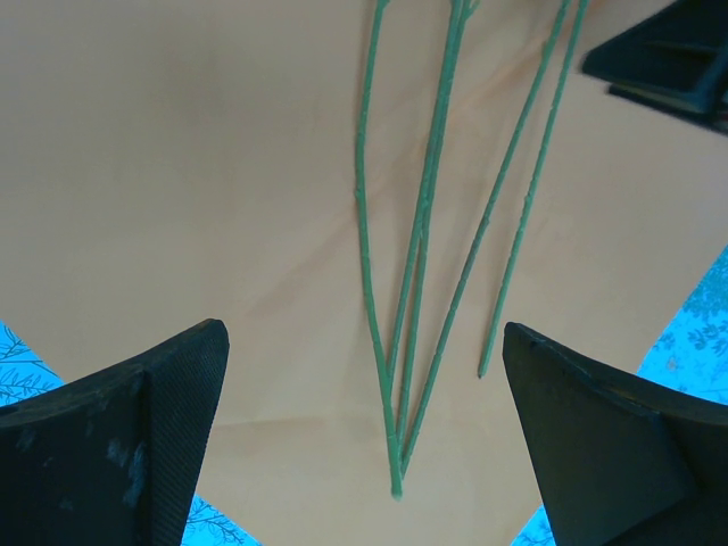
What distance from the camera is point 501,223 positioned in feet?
1.069

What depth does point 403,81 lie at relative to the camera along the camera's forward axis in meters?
0.289

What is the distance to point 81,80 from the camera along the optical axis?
0.221 m

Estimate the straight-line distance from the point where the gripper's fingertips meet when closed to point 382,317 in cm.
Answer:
14.4

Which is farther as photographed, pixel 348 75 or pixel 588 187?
pixel 588 187

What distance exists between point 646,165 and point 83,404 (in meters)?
0.445

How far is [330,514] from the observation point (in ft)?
0.937

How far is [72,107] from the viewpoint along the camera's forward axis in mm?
220

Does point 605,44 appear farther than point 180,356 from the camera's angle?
Yes

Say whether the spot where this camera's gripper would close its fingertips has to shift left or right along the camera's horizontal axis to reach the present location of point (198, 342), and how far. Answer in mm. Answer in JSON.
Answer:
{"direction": "left", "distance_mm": 47}

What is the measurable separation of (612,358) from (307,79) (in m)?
0.334

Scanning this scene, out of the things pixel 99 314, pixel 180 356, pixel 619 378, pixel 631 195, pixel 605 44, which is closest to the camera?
pixel 619 378

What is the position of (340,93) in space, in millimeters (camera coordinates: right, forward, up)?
(-12, 273, 111)

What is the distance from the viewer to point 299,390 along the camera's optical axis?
273mm

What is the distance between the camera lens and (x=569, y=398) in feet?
0.324

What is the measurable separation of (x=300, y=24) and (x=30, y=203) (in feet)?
0.576

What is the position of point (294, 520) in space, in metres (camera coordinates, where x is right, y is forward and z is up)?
(-0.041, 0.276, -0.154)

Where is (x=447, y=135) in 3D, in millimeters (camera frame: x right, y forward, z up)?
(60, 304, 94)

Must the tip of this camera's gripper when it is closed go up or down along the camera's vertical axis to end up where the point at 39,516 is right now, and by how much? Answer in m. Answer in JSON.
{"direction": "down", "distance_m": 0.018}

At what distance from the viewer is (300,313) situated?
0.890 feet

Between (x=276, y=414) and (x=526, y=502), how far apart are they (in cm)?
22.1

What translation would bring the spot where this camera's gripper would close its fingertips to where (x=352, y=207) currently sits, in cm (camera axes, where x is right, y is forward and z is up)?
(-0.6, 13.1, 6.0)

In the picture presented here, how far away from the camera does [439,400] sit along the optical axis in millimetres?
313

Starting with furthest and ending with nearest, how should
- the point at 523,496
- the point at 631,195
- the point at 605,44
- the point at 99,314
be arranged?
the point at 631,195
the point at 523,496
the point at 605,44
the point at 99,314

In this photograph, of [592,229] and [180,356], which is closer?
[180,356]

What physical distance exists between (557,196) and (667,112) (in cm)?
8.9

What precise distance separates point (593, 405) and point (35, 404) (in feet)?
0.345
